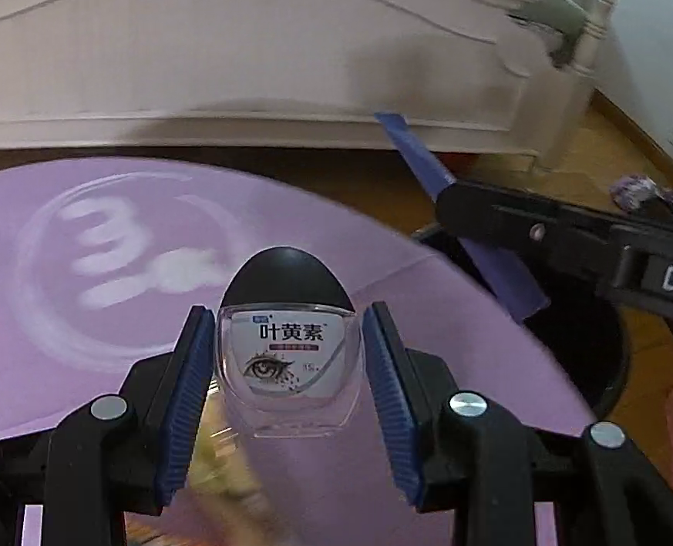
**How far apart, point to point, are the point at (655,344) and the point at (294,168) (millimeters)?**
~1138 mm

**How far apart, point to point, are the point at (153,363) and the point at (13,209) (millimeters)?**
~256 mm

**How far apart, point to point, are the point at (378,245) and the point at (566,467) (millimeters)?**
~246 mm

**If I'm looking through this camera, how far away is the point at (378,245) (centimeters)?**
~31.3 cm

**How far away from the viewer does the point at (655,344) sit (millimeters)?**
~1068 mm

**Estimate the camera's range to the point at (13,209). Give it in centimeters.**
~26.7 cm

